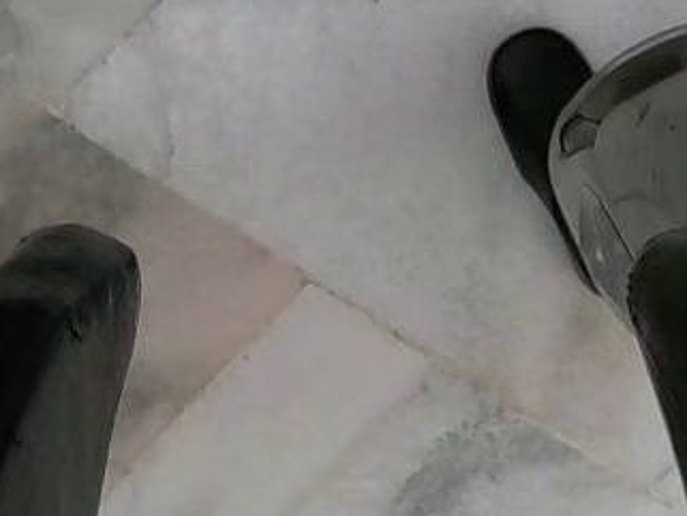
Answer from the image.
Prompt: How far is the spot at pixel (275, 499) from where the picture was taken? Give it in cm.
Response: 70.3

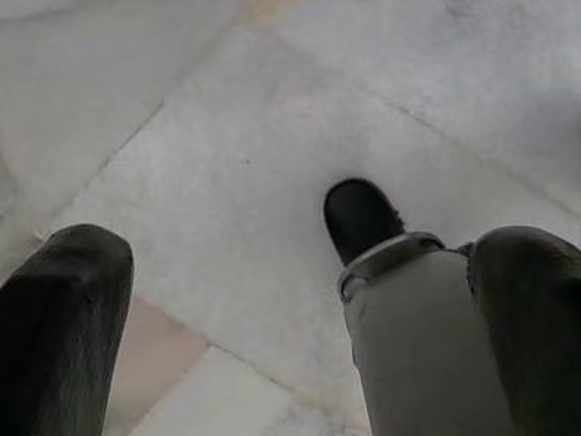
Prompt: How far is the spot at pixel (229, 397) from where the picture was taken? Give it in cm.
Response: 66.9

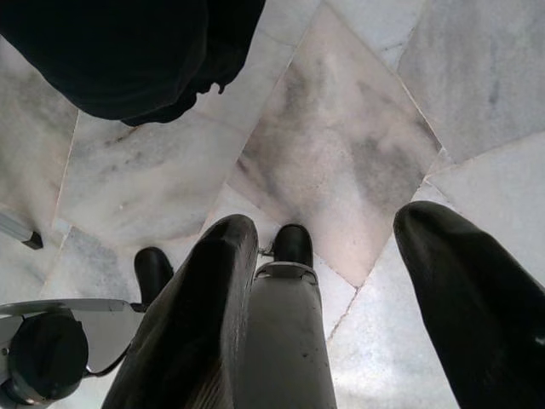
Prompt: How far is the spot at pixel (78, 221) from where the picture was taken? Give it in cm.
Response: 67.6

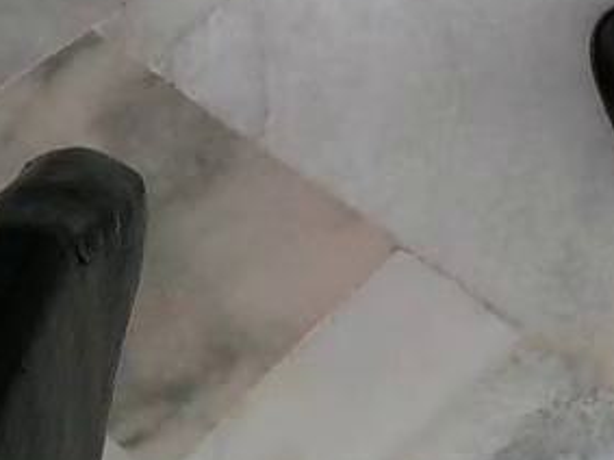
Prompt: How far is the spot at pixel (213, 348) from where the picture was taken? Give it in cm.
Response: 72.6

